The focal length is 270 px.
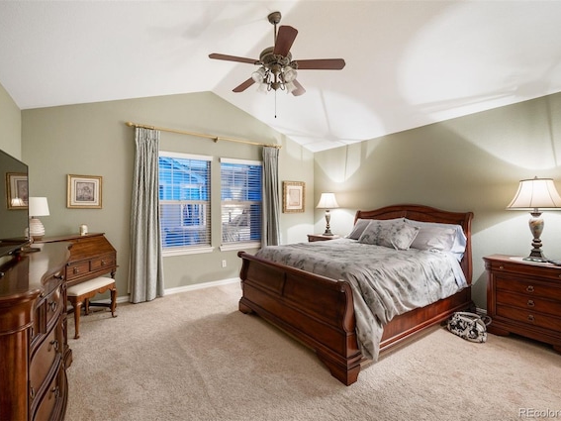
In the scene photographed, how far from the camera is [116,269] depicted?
3465 millimetres

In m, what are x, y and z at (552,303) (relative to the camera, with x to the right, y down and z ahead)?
(2.44, 0.84, 2.56)

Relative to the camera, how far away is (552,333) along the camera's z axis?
2.56 m

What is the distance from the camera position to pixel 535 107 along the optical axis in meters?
3.03

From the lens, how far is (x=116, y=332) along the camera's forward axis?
276 cm

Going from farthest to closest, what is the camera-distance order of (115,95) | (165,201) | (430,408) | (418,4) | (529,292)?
(165,201) > (115,95) > (529,292) > (418,4) > (430,408)

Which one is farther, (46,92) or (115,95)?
(115,95)

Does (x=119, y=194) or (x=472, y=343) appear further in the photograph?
(x=119, y=194)

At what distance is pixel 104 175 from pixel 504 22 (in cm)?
449

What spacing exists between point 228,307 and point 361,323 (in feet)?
6.50

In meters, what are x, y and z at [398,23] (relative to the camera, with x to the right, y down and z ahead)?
(1.04, -1.67, 2.46)

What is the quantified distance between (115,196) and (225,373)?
2.80 m

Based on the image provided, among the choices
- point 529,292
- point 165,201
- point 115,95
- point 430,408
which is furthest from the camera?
point 165,201

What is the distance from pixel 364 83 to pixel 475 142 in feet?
5.07

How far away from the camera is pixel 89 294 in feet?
9.04

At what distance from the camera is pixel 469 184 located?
3510 millimetres

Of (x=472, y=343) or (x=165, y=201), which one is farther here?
(x=165, y=201)

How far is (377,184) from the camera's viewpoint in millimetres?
4538

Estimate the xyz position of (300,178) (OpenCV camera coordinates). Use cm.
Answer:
(39, -65, 554)

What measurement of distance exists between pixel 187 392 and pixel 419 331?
2.18 meters

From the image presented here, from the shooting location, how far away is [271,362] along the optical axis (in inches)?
90.5

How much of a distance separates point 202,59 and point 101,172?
1993 millimetres

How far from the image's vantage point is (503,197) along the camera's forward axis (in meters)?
3.25
